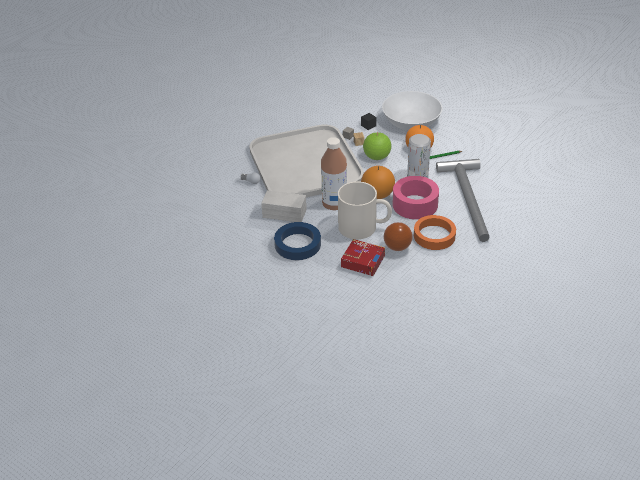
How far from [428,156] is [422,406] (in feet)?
2.300

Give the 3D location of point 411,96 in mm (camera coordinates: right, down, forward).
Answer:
(257, -402, 2467)

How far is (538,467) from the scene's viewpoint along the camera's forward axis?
1.592 m

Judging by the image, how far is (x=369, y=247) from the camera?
2.012 metres

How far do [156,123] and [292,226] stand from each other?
62.7 cm

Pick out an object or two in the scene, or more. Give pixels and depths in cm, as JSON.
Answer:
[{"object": "tray", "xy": [299, 159], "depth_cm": 231.7}]

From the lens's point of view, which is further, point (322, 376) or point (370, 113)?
point (370, 113)

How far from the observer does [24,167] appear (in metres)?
2.327

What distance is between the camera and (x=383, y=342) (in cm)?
182.9

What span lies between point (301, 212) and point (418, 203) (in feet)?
0.919

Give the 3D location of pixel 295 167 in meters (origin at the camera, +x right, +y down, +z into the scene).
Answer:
(-0.064, -0.189, 2.291)

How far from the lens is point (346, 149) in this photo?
234.2 cm

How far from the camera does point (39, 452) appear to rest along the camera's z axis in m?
1.645

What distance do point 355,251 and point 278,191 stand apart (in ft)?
1.048

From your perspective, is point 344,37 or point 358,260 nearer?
point 358,260

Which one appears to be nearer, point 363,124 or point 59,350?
point 59,350

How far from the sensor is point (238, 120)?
2469mm

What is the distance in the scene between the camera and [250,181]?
7.331 ft
